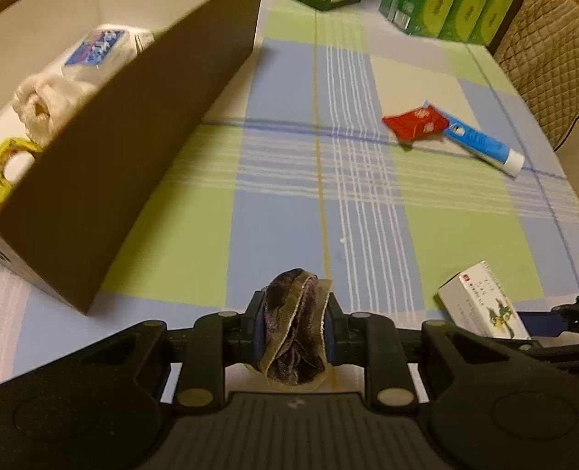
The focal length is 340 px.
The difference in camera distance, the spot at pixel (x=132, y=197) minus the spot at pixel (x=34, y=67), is -6.7 centimetres.
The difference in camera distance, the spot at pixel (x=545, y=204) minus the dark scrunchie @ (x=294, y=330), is 21.2 centimetres.
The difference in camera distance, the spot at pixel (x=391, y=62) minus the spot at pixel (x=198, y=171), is 14.3 centimetres.
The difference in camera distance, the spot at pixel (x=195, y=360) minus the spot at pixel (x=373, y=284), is -17.3 centimetres.
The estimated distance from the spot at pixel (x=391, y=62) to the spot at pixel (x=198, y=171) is 31.8 centimetres.
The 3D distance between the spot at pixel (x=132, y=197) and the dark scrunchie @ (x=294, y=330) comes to 16.0 centimetres.
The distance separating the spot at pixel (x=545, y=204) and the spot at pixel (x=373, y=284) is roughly 27.8 centimetres.
